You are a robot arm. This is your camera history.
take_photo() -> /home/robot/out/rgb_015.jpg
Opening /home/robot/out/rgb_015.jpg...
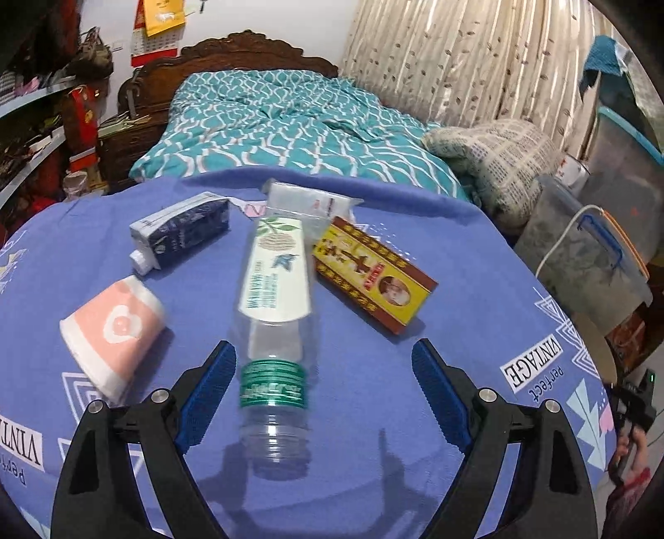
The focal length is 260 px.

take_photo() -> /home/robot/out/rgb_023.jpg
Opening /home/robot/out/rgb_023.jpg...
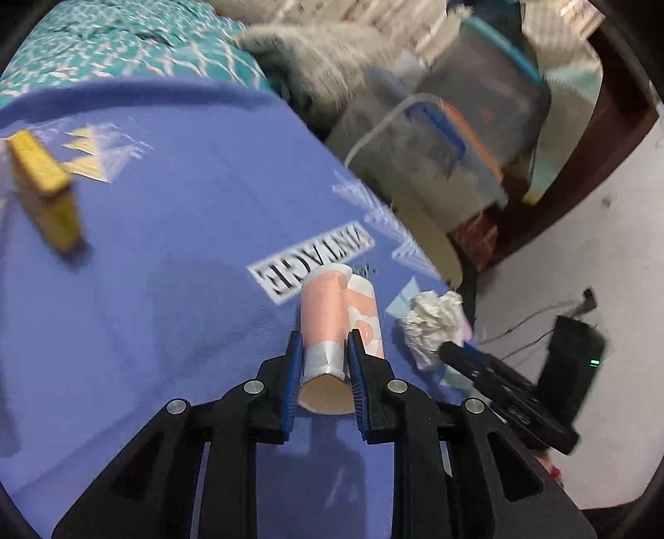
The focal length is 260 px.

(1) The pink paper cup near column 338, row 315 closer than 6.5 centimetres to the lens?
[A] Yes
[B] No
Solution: B
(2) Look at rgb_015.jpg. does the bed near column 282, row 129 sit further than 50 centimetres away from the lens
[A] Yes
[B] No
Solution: A
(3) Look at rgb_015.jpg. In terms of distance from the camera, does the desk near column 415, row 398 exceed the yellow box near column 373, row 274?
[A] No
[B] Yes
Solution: A
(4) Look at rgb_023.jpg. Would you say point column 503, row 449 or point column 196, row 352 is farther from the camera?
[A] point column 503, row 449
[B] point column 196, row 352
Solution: B
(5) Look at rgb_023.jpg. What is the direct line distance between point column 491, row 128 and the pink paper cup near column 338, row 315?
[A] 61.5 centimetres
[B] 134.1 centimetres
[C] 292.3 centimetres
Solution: A
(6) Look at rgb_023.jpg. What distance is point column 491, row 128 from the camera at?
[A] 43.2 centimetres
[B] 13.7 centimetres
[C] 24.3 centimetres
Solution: A
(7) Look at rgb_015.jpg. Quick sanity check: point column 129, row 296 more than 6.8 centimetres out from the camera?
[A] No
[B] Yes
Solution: B
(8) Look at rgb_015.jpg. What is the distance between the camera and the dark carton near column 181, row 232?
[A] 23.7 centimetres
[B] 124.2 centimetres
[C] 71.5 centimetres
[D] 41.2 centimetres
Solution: A
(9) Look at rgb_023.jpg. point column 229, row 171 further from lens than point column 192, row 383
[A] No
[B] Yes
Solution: B
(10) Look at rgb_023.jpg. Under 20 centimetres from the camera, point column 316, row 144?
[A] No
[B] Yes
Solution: A
